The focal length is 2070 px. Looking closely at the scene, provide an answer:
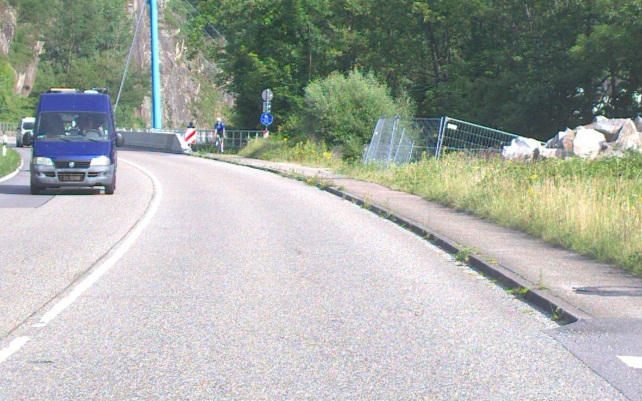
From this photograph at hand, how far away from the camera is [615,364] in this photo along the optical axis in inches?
550

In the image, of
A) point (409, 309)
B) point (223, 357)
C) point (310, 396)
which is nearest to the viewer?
point (310, 396)

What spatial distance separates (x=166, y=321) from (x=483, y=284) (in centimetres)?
498

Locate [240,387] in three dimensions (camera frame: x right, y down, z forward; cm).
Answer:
(-49, 114, 1271)

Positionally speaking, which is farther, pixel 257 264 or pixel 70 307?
pixel 257 264

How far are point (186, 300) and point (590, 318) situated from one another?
4294mm

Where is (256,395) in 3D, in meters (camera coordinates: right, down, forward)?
(-0.38, 1.16, 12.37)

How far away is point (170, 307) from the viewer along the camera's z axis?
60.3ft

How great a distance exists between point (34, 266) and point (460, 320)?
25.6ft

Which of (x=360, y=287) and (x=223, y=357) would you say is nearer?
(x=223, y=357)

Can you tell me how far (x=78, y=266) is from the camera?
23662 millimetres

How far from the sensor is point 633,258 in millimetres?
22407

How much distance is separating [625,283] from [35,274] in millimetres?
6600

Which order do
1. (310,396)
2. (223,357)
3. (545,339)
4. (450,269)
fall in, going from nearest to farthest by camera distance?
(310,396)
(223,357)
(545,339)
(450,269)

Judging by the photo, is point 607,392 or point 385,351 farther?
point 385,351

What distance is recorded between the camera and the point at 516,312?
58.6 ft

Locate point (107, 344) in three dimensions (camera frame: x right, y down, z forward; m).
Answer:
(-1.57, 1.05, 15.26)

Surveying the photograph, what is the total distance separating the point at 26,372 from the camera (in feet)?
43.9

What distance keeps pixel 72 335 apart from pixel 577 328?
4.02 metres

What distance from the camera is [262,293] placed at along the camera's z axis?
19764mm

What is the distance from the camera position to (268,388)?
41.4 feet

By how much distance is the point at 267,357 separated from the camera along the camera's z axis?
47.3 feet

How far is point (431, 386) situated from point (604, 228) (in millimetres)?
12963
